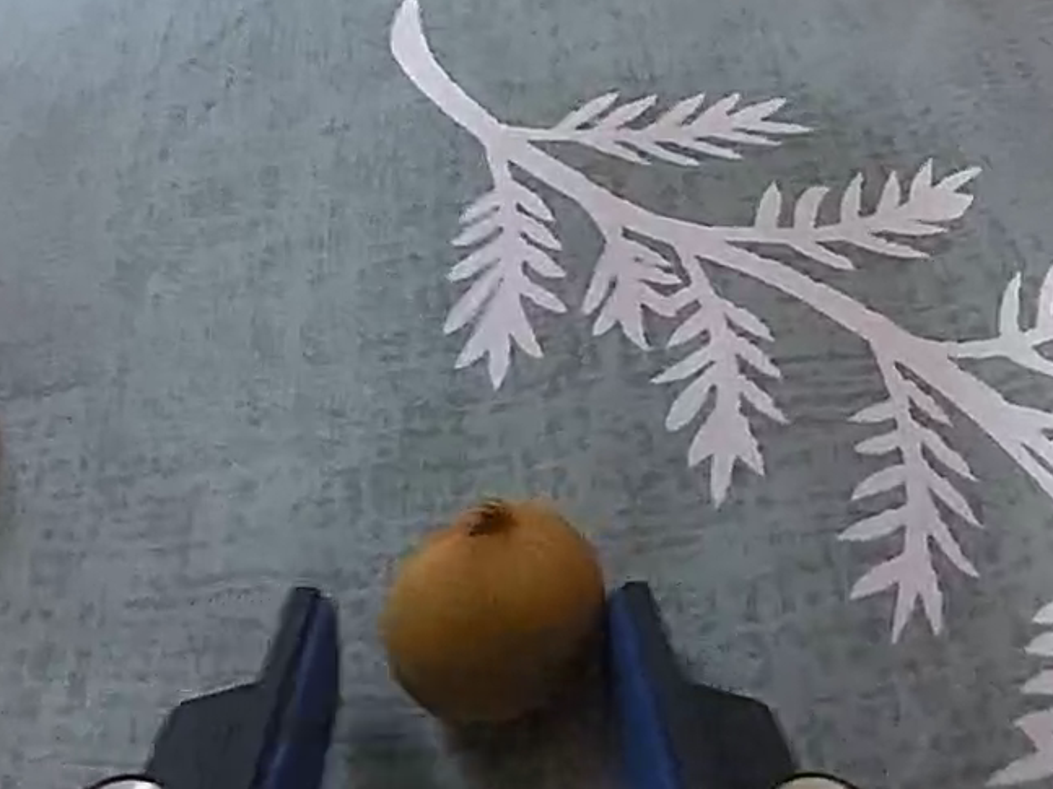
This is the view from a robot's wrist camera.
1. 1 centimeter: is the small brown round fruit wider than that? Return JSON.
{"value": true}
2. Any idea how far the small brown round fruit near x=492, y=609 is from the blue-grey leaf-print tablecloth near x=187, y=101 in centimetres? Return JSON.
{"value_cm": 16.0}
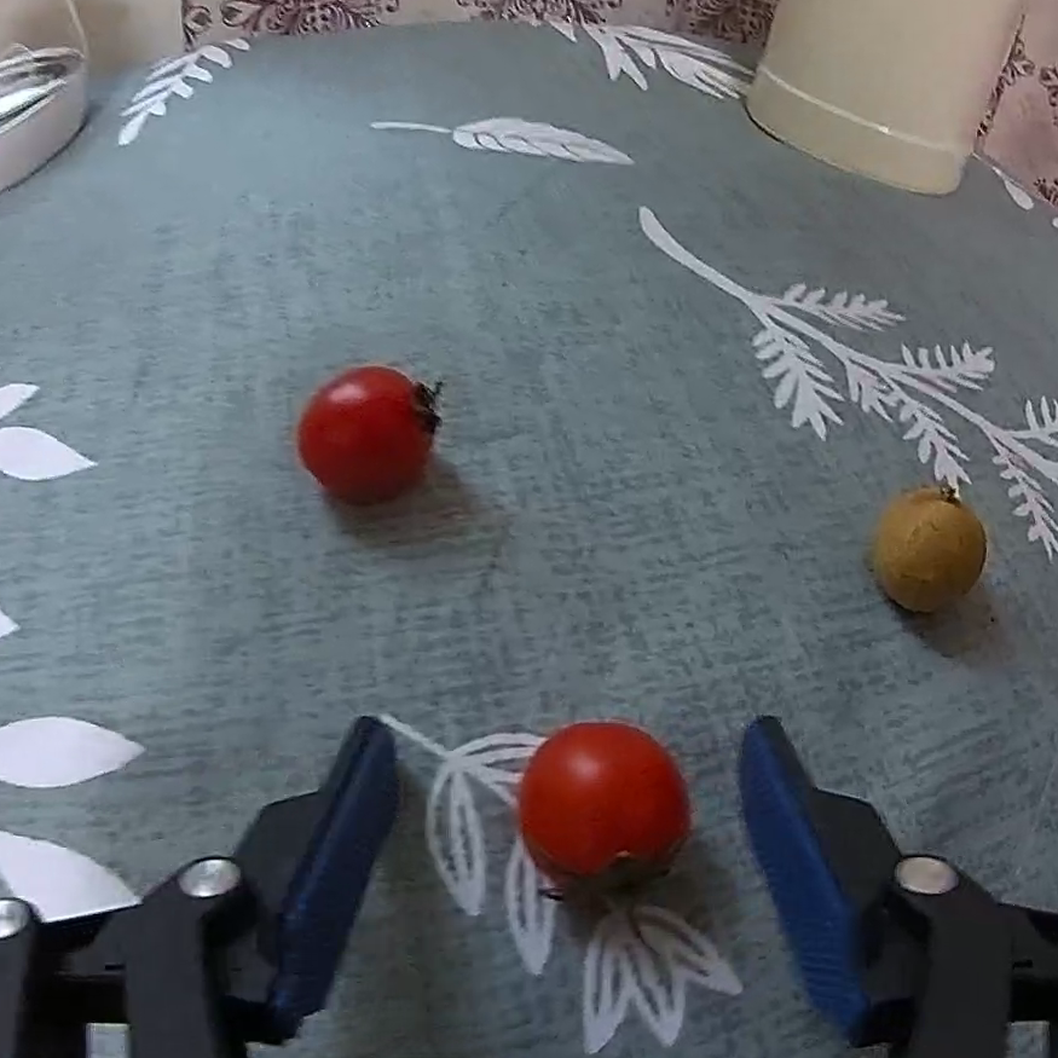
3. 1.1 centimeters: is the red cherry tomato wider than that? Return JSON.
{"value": true}
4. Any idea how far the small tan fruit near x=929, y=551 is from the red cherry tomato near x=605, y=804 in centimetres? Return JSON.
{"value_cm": 9.1}
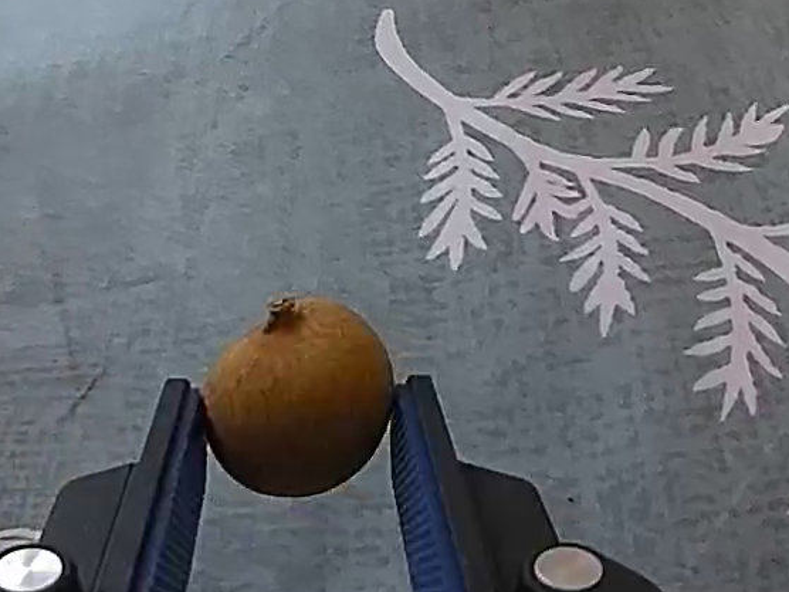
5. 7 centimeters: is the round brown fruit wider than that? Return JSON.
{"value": false}
